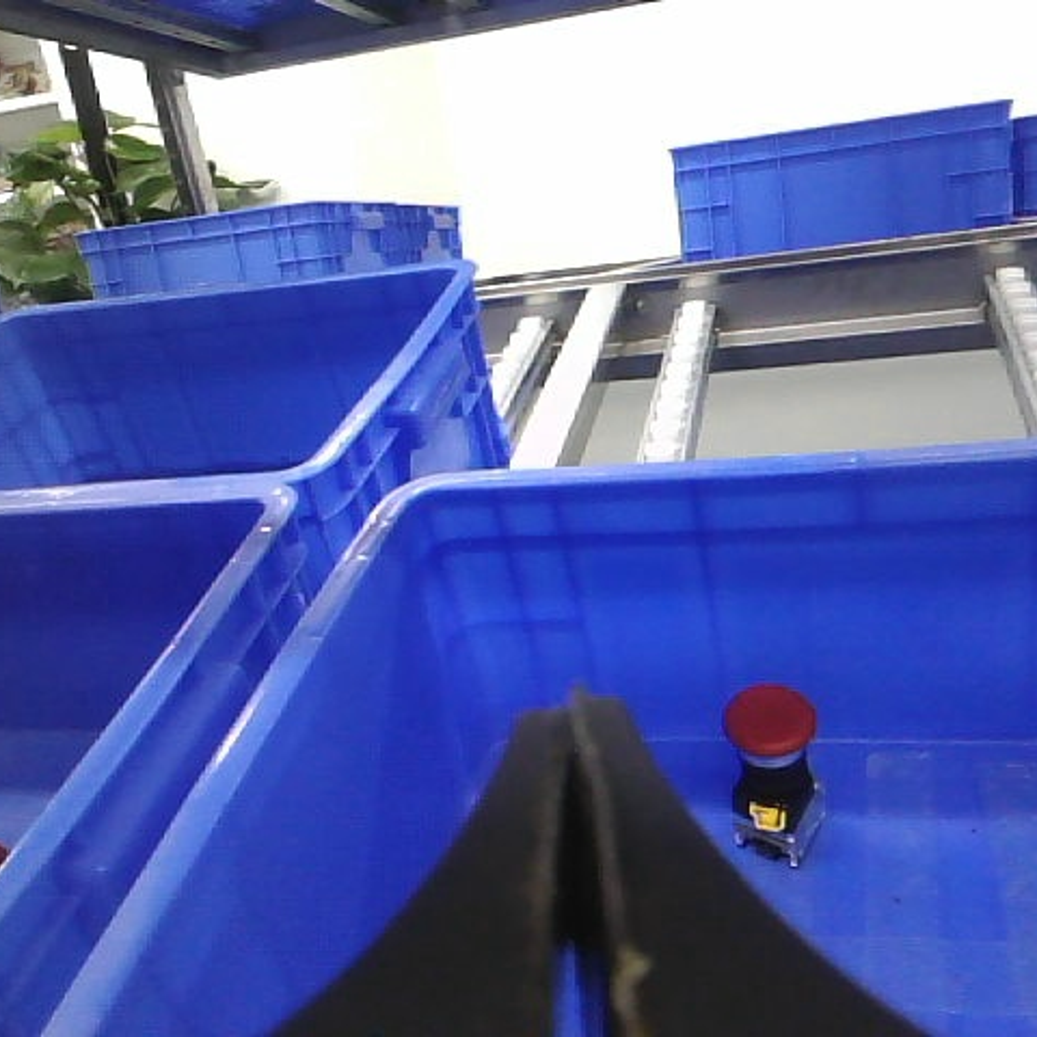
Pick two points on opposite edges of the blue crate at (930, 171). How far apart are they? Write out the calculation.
Actual size ≈ 40.0 cm
Edges: (679, 203), (1009, 161)
Size in the image = sqrt((1009 - 679)^2 + (203 - 161)^2) = 333 px
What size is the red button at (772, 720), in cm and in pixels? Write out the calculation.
Actual size ≈ 3.7 cm
Edges: (724, 720), (815, 720)
Size in the image = 815 - 724 = 91 px
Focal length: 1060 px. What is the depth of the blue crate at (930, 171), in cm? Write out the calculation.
Distance = focal length * actual size / size in the image = 1060 * 40.0 / 333 = 127.3 cm
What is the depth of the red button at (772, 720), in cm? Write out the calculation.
Distance = focal length * actual size / size in the image = 1060 * 3.7 / 91 = 43.1 cm
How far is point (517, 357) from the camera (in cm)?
104.6
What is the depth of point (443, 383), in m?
0.678
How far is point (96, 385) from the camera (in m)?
0.887
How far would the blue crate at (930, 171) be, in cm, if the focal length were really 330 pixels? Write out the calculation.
Distance = focal length * actual size / size in the image = 330 * 40.0 / 333 = 39.6 cm
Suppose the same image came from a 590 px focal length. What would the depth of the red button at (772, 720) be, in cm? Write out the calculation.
Distance = focal length * actual size / size in the image = 590 * 3.7 / 91 = 24.0 cm
